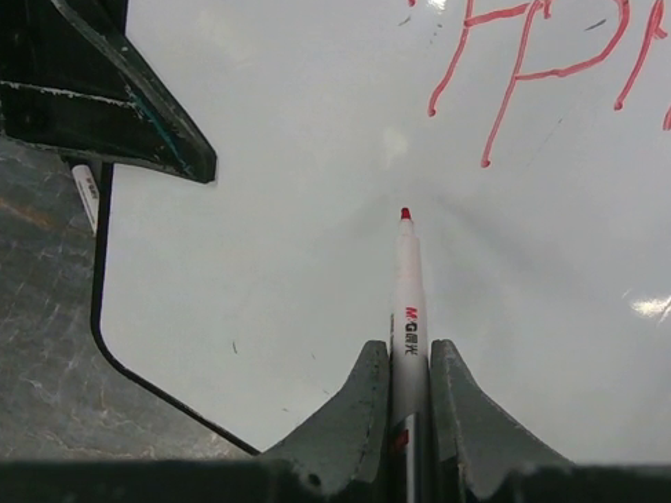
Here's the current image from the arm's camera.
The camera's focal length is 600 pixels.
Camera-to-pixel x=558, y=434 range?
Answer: 217 mm
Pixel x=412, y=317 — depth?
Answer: 151 mm
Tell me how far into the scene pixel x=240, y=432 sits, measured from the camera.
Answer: 305 mm
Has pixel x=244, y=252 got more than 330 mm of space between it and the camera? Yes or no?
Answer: No
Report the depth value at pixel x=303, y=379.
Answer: 270 mm
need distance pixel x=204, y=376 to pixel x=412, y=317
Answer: 177 mm
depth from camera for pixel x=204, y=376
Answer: 301 mm
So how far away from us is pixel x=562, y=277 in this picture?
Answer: 192 mm
